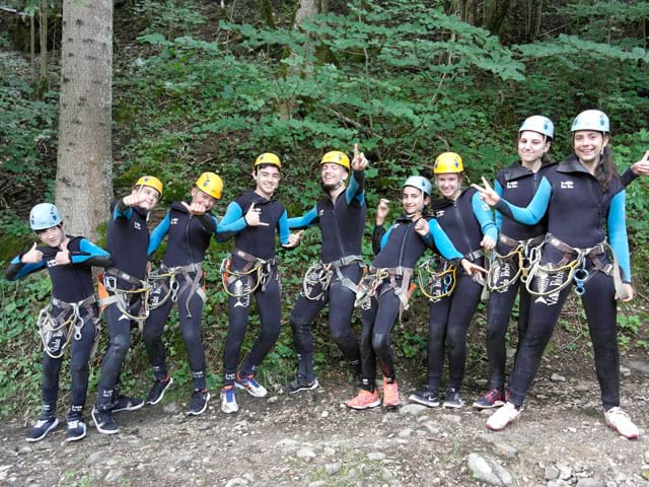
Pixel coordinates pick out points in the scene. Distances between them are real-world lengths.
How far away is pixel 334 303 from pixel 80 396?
270 centimetres

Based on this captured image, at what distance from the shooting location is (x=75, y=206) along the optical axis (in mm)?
6488

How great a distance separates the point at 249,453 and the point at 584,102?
862 centimetres

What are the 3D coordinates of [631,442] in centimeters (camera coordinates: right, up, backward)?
(249, -162, -413)

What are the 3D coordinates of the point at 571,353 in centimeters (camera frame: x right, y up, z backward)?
(311, -139, -641)

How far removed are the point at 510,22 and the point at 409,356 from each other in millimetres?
11569

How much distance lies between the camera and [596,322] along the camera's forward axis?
14.3 ft

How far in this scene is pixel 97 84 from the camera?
643cm

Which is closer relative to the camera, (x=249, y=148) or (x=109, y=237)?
(x=109, y=237)

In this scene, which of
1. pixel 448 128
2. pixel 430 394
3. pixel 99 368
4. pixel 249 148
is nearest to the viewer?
pixel 430 394

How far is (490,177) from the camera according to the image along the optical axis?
8023 mm

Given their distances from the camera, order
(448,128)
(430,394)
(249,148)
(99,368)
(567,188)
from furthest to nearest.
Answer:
(249,148) > (448,128) > (99,368) > (430,394) > (567,188)

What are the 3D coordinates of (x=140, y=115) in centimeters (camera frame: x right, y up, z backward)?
(-389, 271, -1073)

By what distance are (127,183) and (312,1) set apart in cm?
441

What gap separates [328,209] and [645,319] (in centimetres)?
465

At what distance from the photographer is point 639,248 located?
7.56 meters

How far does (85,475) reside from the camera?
13.8ft

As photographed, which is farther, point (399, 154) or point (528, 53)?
point (399, 154)

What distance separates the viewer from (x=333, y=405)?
5328 millimetres

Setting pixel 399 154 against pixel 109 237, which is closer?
pixel 109 237

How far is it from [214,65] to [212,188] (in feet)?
8.00

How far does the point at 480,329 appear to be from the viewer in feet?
21.7

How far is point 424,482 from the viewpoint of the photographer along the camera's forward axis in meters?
3.68
